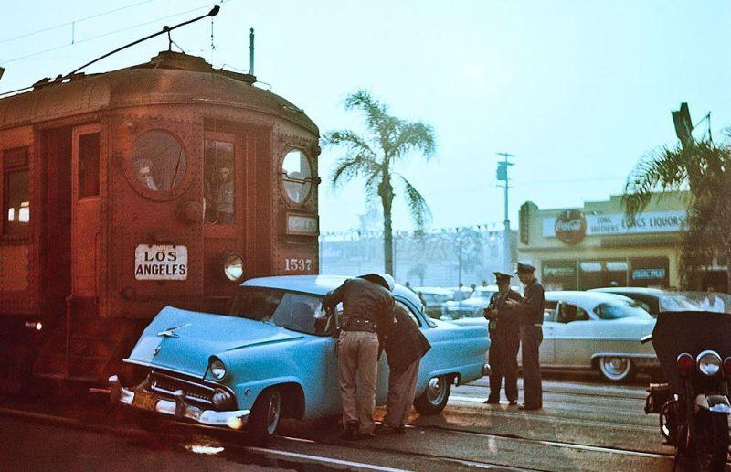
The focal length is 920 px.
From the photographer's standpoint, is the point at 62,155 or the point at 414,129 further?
the point at 414,129

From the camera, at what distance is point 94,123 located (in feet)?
33.7

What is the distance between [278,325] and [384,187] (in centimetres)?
1757

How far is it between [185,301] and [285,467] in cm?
332

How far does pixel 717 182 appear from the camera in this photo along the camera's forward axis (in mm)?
17281

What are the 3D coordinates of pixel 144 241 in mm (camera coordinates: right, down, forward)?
(-2377, 54, 9945)

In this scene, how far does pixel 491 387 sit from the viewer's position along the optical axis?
1128cm

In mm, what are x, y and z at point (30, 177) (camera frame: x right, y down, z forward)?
(-3992, -703, 11008)

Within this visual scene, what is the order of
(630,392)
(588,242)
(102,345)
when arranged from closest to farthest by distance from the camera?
(102,345), (630,392), (588,242)

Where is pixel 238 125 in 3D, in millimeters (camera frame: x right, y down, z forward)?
(-1480, -1287, 10797)

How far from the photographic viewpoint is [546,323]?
599 inches

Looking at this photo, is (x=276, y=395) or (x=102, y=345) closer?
(x=276, y=395)

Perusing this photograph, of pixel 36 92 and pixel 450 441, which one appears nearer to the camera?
pixel 450 441

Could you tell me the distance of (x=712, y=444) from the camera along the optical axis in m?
6.56

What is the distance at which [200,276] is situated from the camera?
10.2 m

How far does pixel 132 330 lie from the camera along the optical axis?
9.83 m

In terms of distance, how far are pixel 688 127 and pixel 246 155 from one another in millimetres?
10792

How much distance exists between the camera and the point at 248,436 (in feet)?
26.7

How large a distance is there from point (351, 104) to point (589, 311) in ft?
42.9

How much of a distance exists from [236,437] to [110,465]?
1537 millimetres

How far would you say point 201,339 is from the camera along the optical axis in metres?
8.21

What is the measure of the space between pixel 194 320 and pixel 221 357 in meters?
1.14

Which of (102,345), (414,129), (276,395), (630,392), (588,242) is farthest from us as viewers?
(588,242)
